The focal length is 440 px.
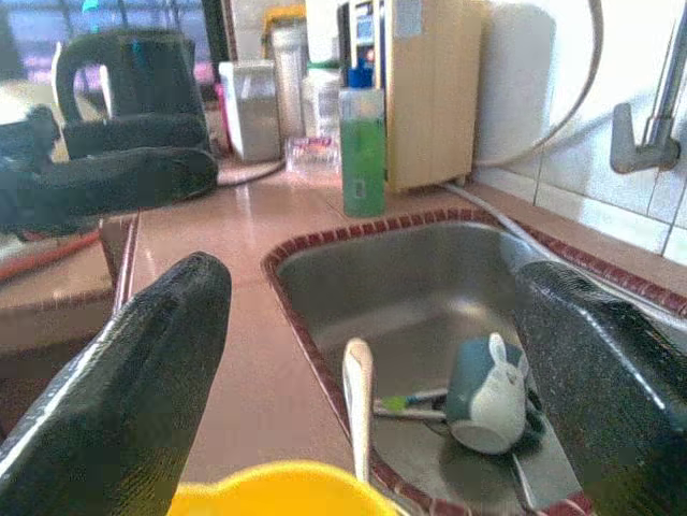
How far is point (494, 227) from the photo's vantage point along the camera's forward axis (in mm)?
590

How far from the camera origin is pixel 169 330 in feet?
0.222

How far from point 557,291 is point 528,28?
0.622 meters

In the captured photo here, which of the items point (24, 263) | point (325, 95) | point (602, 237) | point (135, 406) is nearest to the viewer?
point (135, 406)

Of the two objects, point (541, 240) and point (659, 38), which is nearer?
point (659, 38)

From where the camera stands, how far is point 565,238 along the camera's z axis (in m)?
0.529

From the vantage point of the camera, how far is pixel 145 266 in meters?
0.516

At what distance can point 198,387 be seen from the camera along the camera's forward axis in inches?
3.17

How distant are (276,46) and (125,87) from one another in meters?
0.452

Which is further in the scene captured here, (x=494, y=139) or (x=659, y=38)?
(x=494, y=139)

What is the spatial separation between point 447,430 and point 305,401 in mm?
239

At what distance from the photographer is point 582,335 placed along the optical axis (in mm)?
73

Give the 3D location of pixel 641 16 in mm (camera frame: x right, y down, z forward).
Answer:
(305, -241, 447)

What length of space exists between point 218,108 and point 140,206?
0.853m

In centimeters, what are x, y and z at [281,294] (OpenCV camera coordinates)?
(-6.5, 4.4, 44.3)

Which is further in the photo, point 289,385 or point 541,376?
point 289,385

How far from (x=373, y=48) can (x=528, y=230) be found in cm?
33.4

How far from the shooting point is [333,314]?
595mm

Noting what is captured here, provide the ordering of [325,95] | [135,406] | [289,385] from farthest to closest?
[325,95] → [289,385] → [135,406]

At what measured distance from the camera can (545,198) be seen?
2.000 feet

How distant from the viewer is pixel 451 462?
1.436ft

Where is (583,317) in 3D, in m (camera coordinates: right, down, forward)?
(0.040, 0.011, 0.073)

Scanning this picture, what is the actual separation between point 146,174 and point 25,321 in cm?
62.2
